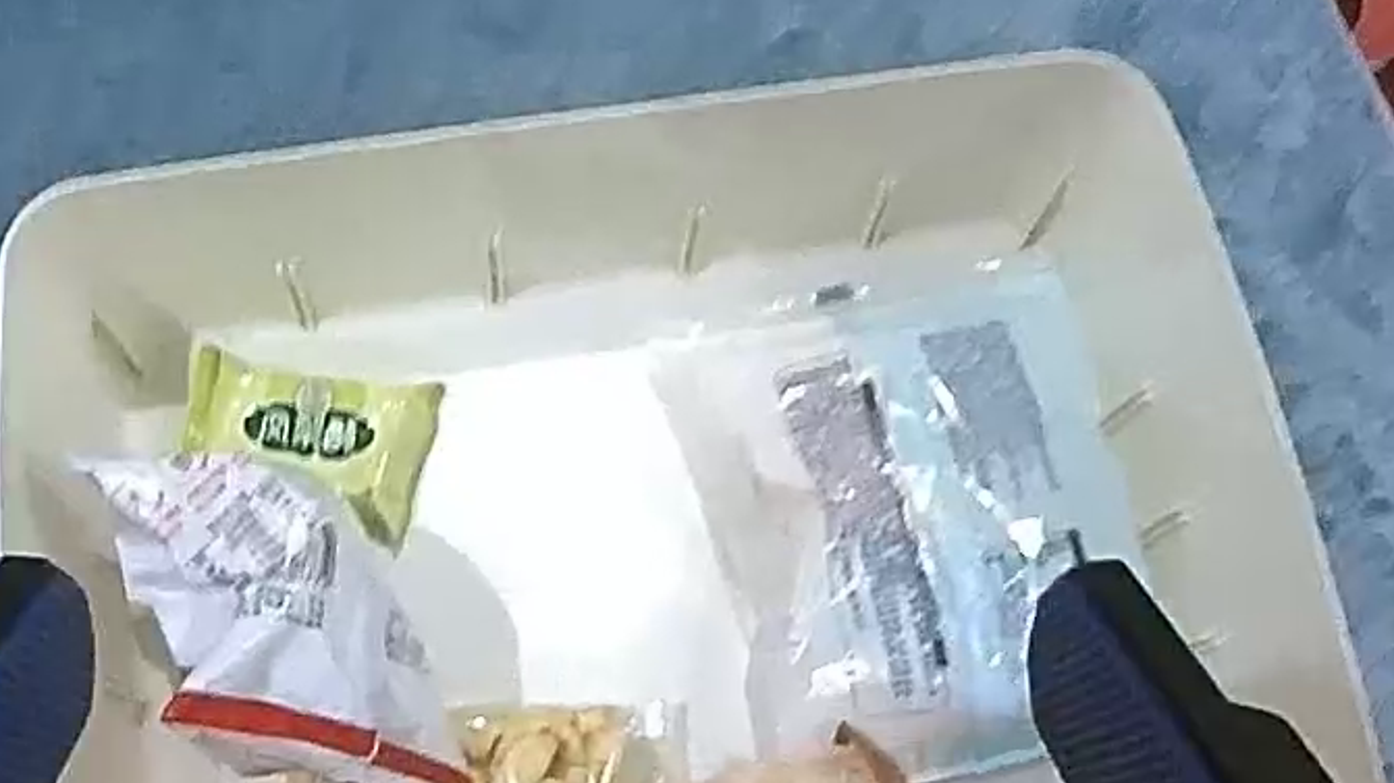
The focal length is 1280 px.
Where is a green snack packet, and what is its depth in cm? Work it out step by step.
Pixel: (364, 439)
Edge pixels: (183, 424), (420, 465)
Apparent size = sqrt((420 - 183)^2 + (465 - 424)^2) = 241 px
True size: about 7.1 cm
Depth = focal length * true size / apparent size = 1280 * 7.1 / 241 = 37.7 cm
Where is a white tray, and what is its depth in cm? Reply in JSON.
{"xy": [503, 260], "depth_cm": 37.1}
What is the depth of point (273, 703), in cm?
24.5
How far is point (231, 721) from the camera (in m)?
0.24
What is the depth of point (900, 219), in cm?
38.3
